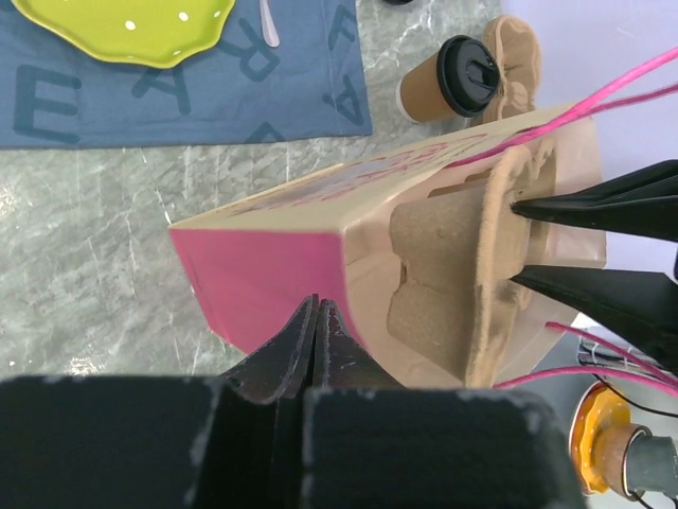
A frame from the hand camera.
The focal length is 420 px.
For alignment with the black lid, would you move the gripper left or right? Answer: right
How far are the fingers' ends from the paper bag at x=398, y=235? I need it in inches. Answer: 1.7 in
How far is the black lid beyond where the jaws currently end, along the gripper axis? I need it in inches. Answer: 14.6 in
